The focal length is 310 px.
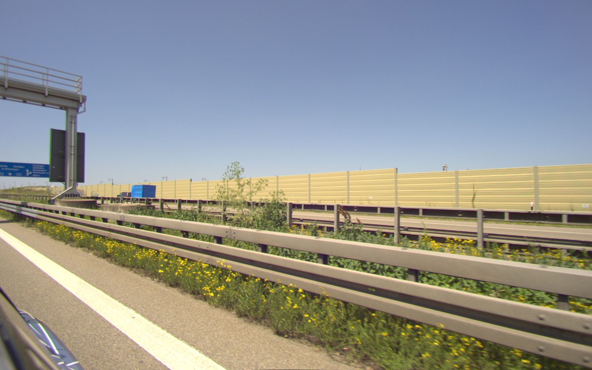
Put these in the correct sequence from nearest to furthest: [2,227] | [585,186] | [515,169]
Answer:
1. [2,227]
2. [585,186]
3. [515,169]

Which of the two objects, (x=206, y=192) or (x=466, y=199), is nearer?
(x=466, y=199)

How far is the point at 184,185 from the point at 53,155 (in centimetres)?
3657

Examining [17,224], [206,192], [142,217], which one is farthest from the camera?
[206,192]

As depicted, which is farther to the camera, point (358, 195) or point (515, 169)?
point (358, 195)

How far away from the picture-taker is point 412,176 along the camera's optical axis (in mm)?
26919

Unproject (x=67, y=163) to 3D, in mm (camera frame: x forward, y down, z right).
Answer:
(15963, -1024, -11598)

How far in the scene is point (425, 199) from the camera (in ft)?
85.8

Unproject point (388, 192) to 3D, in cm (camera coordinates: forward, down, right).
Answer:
(2829, 74, 892)

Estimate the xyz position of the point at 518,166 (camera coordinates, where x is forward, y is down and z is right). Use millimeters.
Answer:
(22075, -1178, 16287)

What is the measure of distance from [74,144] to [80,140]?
0.95 meters

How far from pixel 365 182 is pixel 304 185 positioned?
7599mm

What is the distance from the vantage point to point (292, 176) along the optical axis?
36.1m

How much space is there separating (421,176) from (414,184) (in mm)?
864

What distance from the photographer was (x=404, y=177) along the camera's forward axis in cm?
2735

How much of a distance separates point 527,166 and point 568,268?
80.8ft

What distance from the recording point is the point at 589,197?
19.5 meters

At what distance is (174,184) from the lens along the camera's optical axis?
54.3 metres

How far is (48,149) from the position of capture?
1612 cm

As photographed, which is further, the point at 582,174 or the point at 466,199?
the point at 466,199

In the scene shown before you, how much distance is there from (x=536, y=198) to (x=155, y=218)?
24.3 metres

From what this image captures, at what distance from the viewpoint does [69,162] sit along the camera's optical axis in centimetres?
1600

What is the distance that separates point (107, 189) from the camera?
75.7 m
